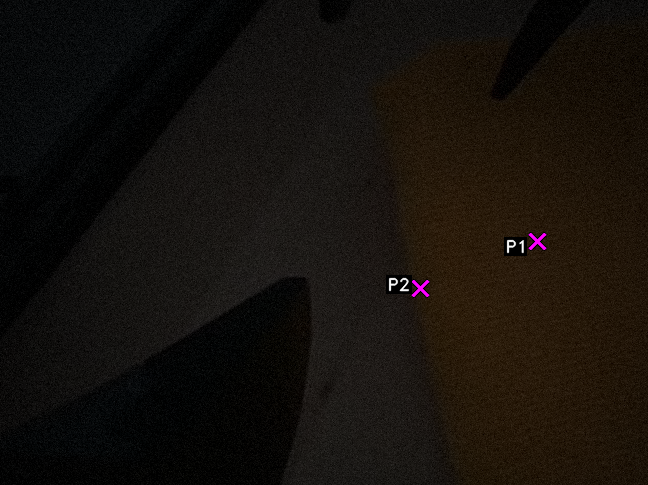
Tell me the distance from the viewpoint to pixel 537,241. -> ~19.3 cm
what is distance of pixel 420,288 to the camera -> ~19.0 cm
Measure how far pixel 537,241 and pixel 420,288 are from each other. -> ~3.8 cm
